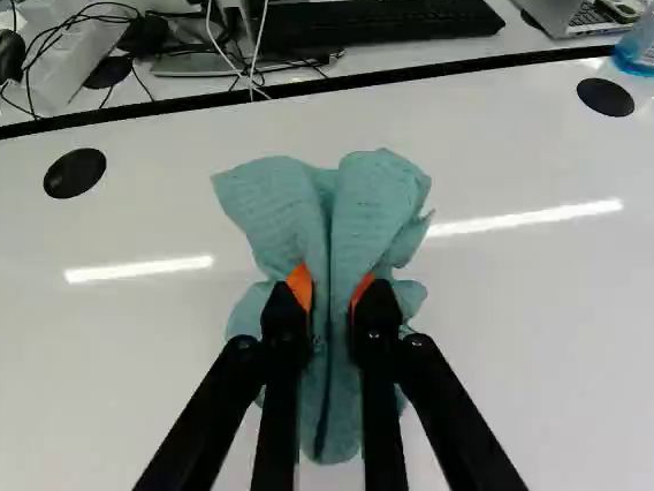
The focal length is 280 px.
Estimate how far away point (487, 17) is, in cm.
48.2
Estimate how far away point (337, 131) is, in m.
0.41
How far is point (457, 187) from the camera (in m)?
0.36
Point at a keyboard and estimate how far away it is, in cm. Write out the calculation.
Position in the image: (305, 24)
Endpoints: (264, 29), (497, 14)
Size in pixels = sqrt((497 - 264)^2 + (29 - 14)^2) = 233 px
Actual size: about 41.7 cm
Depth = focal length * actual size / size in pixels = 280 * 41.7 / 233 = 50.1 cm
